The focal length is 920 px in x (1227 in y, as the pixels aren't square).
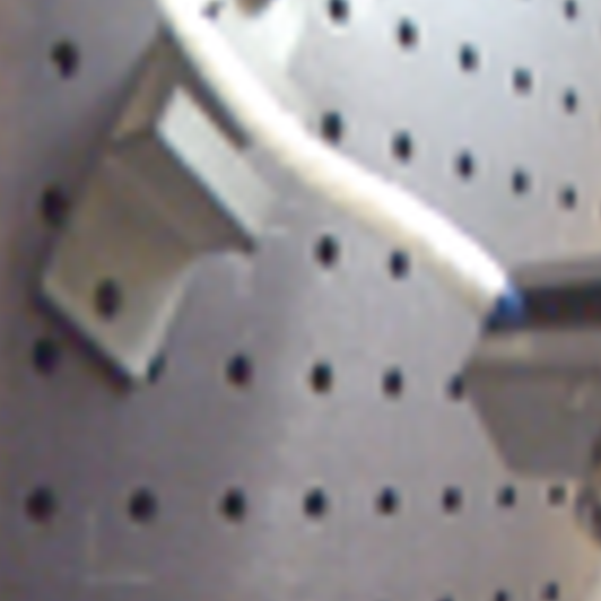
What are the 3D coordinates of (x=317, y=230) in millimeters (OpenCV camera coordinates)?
(4, -13, 228)

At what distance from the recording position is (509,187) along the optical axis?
27.0 centimetres

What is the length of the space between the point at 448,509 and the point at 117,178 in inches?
4.88

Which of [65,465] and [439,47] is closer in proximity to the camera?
[65,465]

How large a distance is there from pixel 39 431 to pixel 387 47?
0.12 metres

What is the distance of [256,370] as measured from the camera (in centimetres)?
21.7

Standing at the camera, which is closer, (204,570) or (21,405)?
(21,405)

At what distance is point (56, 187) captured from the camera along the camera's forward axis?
190mm

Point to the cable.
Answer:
(361,195)

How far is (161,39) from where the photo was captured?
0.20 metres

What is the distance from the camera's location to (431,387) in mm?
250

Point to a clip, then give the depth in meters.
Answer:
(178, 187), 0.186 meters

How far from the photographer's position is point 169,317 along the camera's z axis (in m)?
0.20

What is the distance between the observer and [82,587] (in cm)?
19.1

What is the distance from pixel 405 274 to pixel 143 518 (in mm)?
87

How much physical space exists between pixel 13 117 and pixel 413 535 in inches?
5.29

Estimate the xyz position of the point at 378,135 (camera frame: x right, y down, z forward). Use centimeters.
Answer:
(2.1, -3.3, 24.0)

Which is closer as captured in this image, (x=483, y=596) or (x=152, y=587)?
(x=152, y=587)

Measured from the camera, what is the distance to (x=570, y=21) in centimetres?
29.0
